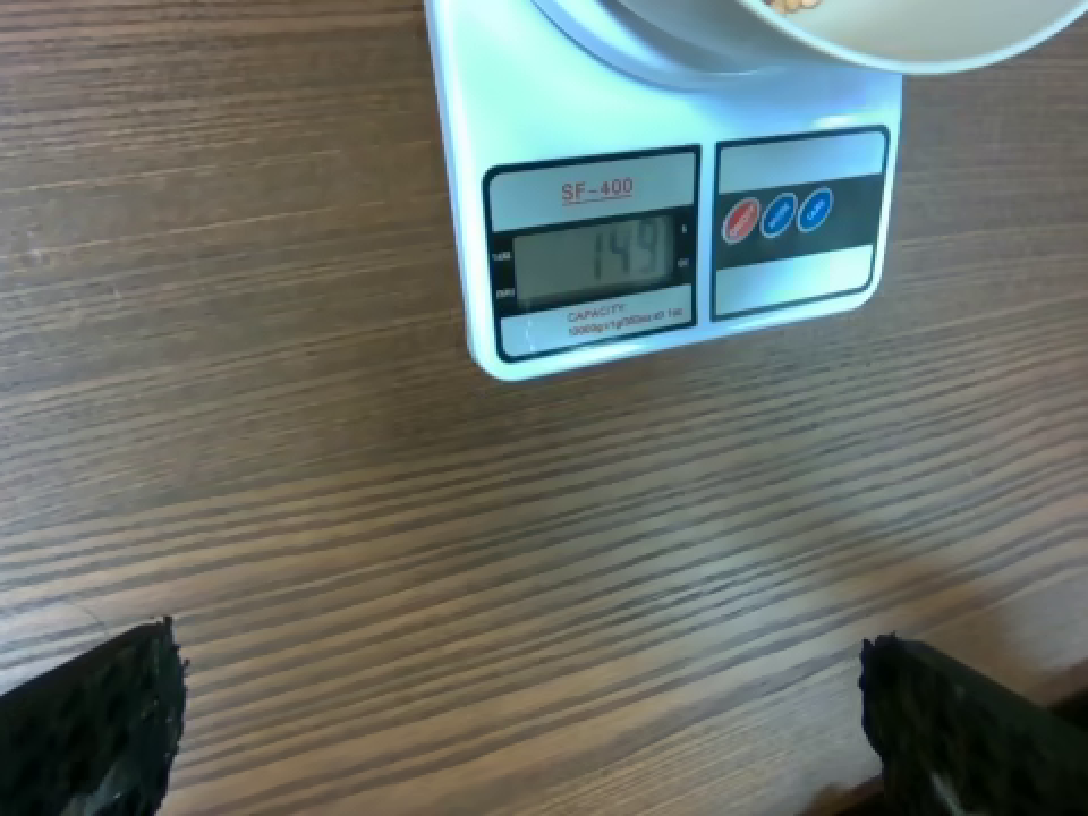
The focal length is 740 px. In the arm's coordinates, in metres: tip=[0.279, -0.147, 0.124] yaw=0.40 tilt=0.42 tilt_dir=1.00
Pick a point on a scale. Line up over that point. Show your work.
Scale: pixel (672, 171)
Going straight down, the gripper lands at: (378, 425)
Error right in the image ≈ 0.084 m
Error up in the image ≈ 0.075 m
Image right, in the arm's axes = (cos(yaw), sin(yaw)) = (cos(0.40), sin(0.40)) = (0.921, 0.389)
Image up, in the arm's axes = (-sin(yaw), cos(yaw)) = (-0.389, 0.921)
Move = error right * image right + error up * image up = 0.084 * (0.921, 0.389) + 0.075 * (-0.389, 0.921) = (0.048, 0.102) m
Goal = tip + move = (0.279, -0.147) + (0.048, 0.102) = (0.327, -0.045) m
Length of the move = sqrt(0.048^2 + 0.102^2) = 0.113 m
Lined up before the move (within 0.02 m)? 0.113 >= 0.02, so no
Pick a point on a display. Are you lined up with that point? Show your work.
Display: pixel (608, 257)
Going straight down, the gripper lands at: (378, 425)
Error right in the image ≈ 0.066 m
Error up in the image ≈ 0.050 m
Image right, in the arm's axes = (cos(yaw), sin(yaw)) = (cos(0.40), sin(0.40)) = (0.921, 0.389)
Image up, in the arm's axes = (-sin(yaw), cos(yaw)) = (-0.389, 0.921)
Move = error right * image right + error up * image up = 0.066 * (0.921, 0.389) + 0.050 * (-0.389, 0.921) = (0.041, 0.072) m
Goal = tip + move = (0.279, -0.147) + (0.041, 0.072) = (0.320, -0.075) m
Length of the move = sqrt(0.041^2 + 0.072^2) = 0.083 m
Lined up (within 0.02 m)? 0.083 >= 0.02, so no
